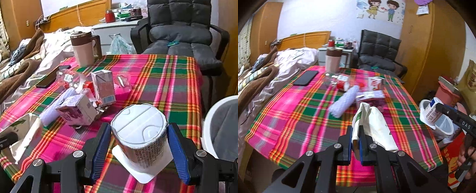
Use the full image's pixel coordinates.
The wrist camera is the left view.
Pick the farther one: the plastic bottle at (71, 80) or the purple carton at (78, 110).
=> the plastic bottle
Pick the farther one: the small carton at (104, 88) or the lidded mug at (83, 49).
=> the lidded mug
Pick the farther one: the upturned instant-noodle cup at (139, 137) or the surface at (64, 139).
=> the surface at (64, 139)
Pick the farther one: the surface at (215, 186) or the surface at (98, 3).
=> the surface at (98, 3)
